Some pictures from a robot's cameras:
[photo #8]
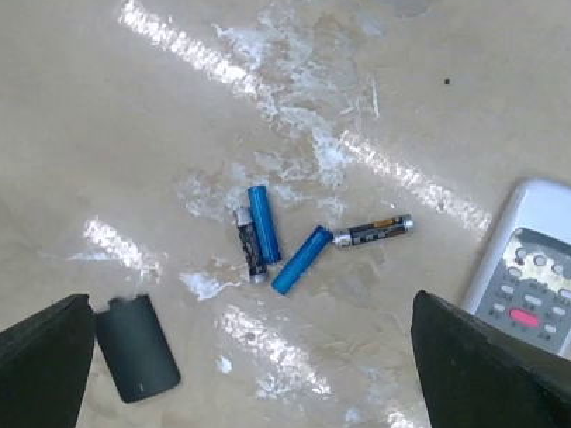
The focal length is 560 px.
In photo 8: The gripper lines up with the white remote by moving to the right.
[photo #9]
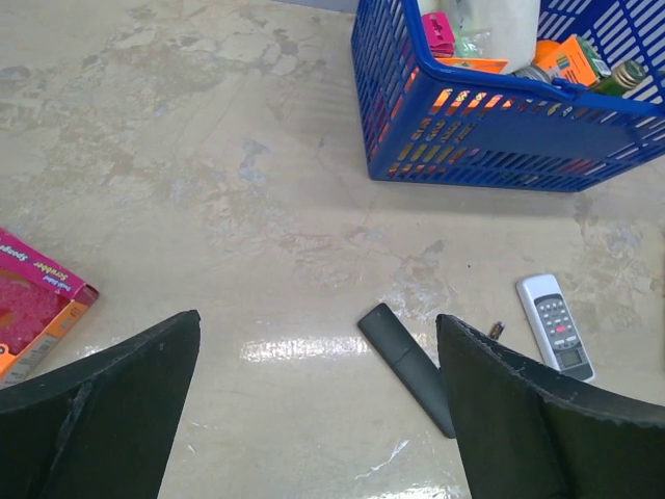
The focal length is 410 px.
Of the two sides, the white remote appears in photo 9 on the right.
